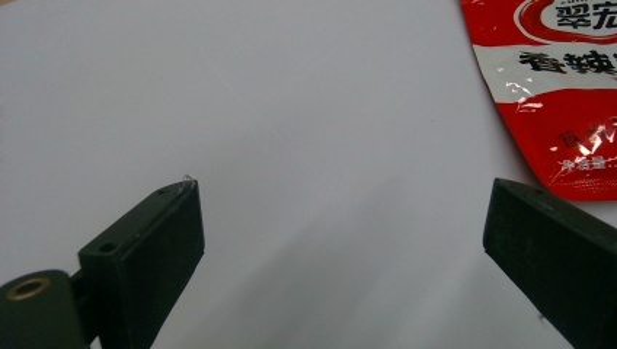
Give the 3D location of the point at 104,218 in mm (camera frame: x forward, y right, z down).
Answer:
(157, -103, 22)

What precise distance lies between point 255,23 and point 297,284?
0.651 ft

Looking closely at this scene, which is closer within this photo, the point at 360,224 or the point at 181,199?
the point at 181,199

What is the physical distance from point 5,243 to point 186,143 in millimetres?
97

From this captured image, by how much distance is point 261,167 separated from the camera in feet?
0.555

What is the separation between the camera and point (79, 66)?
224mm

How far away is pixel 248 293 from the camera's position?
13.5 centimetres

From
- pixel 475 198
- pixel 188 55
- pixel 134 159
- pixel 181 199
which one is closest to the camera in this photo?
pixel 181 199

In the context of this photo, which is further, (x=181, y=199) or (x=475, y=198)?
(x=475, y=198)

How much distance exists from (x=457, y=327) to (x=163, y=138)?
0.175 meters

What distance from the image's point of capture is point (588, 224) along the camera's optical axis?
0.067 meters

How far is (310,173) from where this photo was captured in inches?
6.53

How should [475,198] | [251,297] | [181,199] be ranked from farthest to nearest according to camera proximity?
[475,198] → [251,297] → [181,199]

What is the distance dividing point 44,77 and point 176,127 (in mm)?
117

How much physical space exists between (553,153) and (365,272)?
0.108 meters

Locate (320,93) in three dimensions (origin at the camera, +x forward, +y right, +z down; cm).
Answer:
(19.8, 0.7, -5.0)

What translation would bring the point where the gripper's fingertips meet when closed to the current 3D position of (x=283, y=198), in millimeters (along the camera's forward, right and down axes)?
(45, -23, 5)

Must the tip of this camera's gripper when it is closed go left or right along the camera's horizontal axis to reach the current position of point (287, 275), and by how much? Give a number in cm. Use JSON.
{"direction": "left", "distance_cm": 1.9}

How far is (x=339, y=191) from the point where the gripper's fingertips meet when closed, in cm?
4.6

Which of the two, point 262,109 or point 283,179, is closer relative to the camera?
point 283,179

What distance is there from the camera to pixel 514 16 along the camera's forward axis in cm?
22.5

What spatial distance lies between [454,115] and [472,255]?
8.4 centimetres

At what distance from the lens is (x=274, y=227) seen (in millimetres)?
151

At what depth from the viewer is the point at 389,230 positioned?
5.78 inches

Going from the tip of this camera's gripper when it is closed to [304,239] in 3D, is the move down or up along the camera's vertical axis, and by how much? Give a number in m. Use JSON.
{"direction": "down", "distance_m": 0.023}

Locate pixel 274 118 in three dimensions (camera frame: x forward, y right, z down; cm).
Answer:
(18.8, -2.1, -3.3)

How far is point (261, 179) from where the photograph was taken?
165 millimetres
